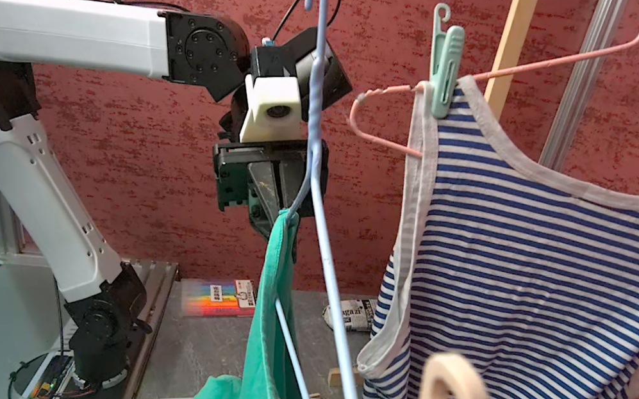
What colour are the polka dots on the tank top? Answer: No polka dots; it has blue and white stripes.
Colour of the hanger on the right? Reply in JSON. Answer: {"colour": "pink"}
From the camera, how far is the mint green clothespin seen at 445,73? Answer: 32.1 cm
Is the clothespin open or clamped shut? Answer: It is clamped shut on the garment's strap.
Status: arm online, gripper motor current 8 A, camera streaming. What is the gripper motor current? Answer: The gripper motor current is 8 A.
